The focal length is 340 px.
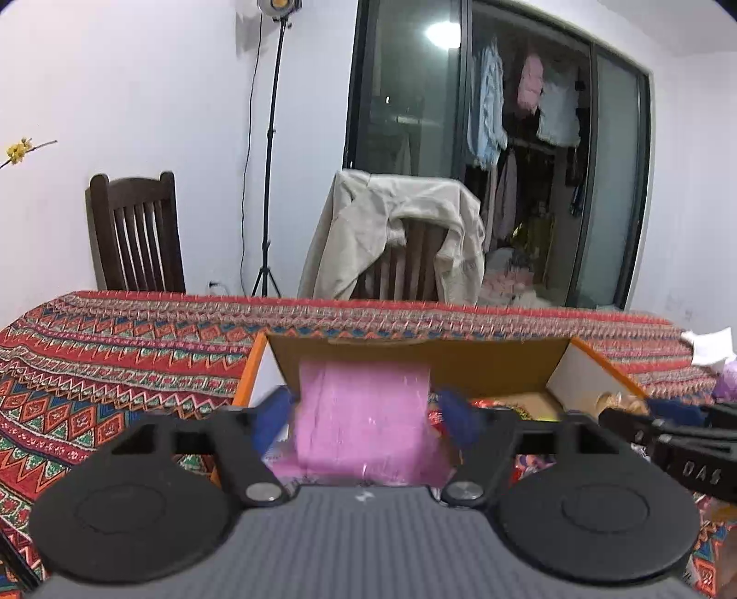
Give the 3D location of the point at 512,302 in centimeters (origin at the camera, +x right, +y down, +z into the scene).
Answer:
(128.5, -3.9, 281.3)

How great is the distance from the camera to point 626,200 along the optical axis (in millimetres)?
1992

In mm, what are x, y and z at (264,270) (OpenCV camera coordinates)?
(-516, -187, 1705)

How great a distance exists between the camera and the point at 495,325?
53.4 centimetres

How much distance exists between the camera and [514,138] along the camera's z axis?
9.077ft

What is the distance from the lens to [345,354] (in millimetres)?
302

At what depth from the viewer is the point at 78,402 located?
0.802 feet

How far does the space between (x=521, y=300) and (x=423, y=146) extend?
1.655 meters

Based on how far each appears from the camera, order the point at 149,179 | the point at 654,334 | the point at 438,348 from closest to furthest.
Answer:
the point at 438,348 → the point at 654,334 → the point at 149,179

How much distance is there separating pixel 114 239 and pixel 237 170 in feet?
3.231

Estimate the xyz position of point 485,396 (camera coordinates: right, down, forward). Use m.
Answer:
(0.127, 0.094, 0.339)

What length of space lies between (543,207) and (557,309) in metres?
3.537

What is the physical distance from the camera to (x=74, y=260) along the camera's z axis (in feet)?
1.702

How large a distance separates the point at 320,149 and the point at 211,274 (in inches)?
32.75

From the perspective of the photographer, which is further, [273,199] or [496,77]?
[496,77]

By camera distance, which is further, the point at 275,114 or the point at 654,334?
the point at 275,114

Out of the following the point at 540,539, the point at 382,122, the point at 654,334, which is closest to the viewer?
the point at 540,539

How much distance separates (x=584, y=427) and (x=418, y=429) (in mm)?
67

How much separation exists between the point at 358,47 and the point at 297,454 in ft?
6.645

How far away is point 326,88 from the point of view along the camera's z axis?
1.512 m

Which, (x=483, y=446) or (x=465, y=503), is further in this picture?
(x=483, y=446)

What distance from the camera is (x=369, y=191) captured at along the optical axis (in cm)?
103.9

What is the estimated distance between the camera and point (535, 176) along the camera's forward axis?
129.21 inches
